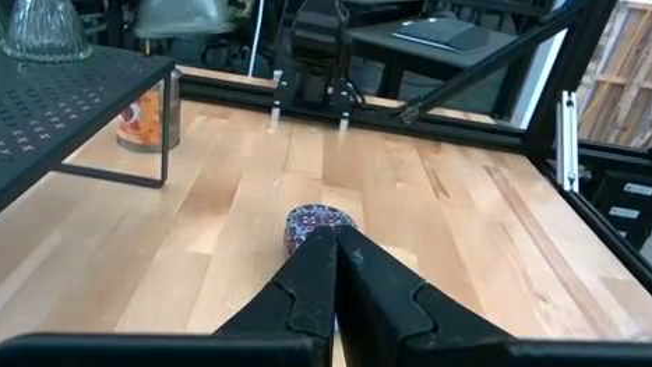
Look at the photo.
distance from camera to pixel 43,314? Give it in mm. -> Approximately 300 mm.
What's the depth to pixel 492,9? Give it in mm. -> Approximately 3254 mm.
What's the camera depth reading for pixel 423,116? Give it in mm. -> Approximately 759 mm.
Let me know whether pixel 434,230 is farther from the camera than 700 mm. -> No.
